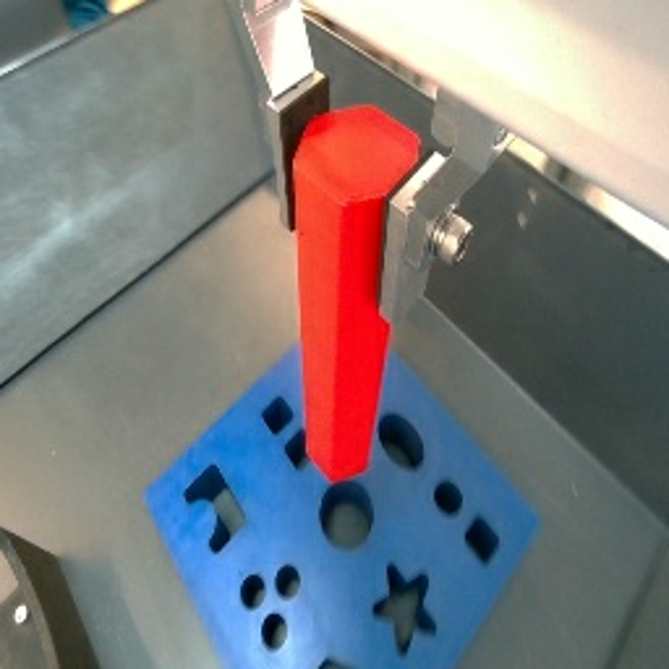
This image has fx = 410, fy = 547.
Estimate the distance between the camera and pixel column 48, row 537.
About 37.5 centimeters
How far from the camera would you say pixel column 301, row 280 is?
About 14.5 centimeters
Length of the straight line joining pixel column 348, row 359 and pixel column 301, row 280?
About 2.9 centimeters
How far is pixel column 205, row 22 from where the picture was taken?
About 53.1 centimeters
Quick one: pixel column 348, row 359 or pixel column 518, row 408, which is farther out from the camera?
Pixel column 518, row 408
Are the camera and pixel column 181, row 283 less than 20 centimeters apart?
No
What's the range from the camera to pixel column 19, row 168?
About 44.6 centimeters
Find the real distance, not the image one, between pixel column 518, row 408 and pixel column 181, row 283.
About 39.8 centimeters
